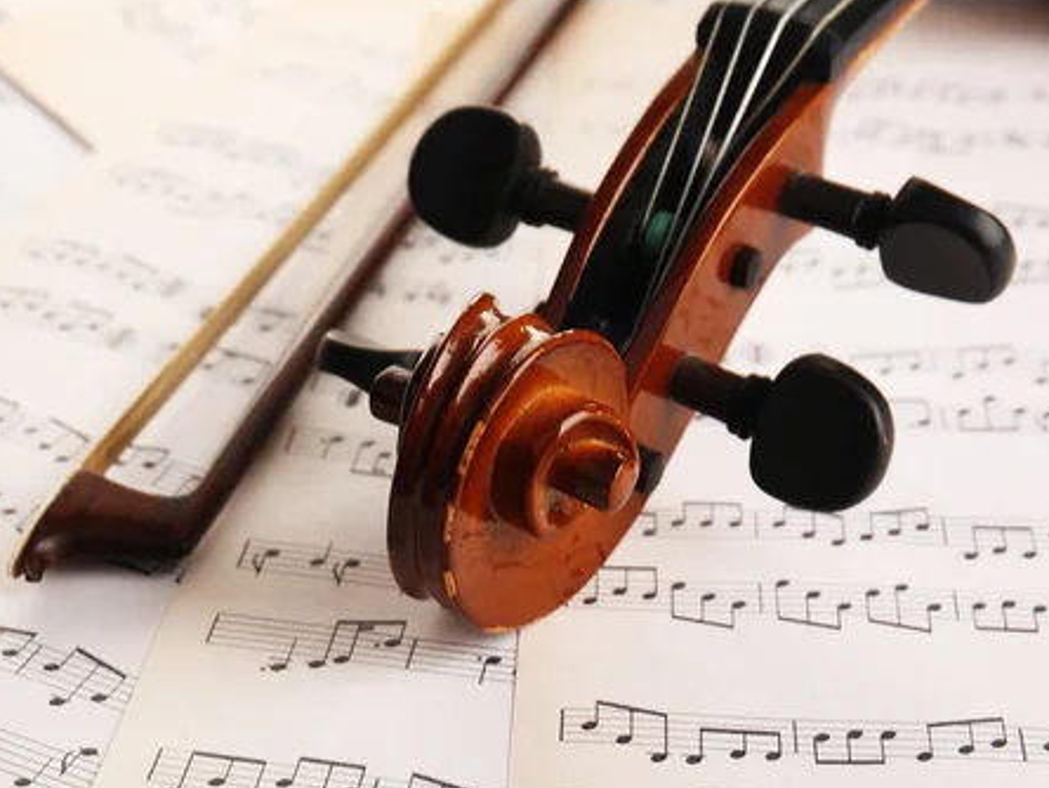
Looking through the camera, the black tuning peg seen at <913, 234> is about 15.1 inches away.
